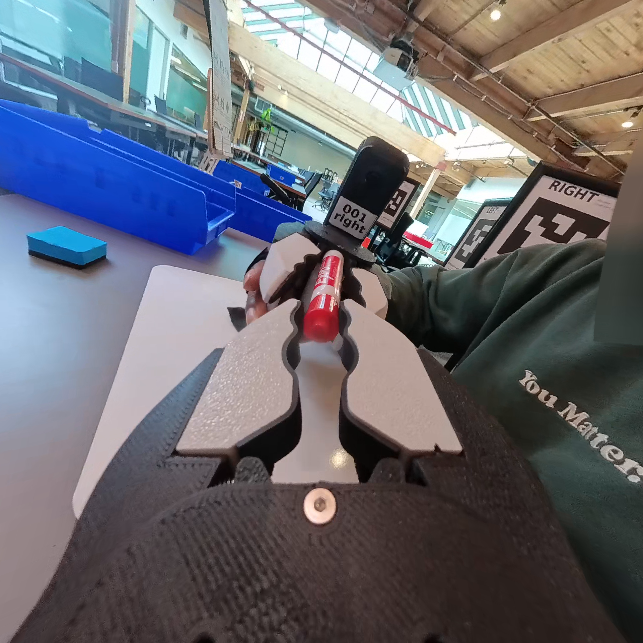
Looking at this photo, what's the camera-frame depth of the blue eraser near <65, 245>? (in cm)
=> 28.4 cm.
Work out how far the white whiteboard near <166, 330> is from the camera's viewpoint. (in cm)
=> 26.6 cm.
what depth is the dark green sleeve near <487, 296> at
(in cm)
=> 38.6 cm.
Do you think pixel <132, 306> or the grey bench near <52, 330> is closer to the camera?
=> The grey bench near <52, 330>.
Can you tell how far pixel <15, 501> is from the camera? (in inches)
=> 5.0 in.
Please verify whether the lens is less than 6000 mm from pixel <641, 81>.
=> Yes.
